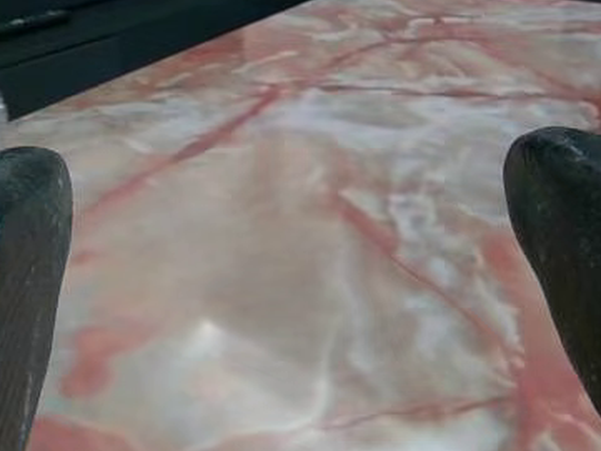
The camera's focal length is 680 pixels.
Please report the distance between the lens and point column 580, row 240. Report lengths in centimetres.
8.5 centimetres.

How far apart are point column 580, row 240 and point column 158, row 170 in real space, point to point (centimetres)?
32.9 centimetres.

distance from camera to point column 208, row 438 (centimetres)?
22.5 centimetres.

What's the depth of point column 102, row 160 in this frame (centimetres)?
40.2 centimetres.

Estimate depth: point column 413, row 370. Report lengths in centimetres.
25.4 centimetres.

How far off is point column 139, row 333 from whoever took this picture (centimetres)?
26.9 centimetres.

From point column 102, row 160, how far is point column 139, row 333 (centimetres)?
16.7 centimetres.

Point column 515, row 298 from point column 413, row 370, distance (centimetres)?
6.5 centimetres.

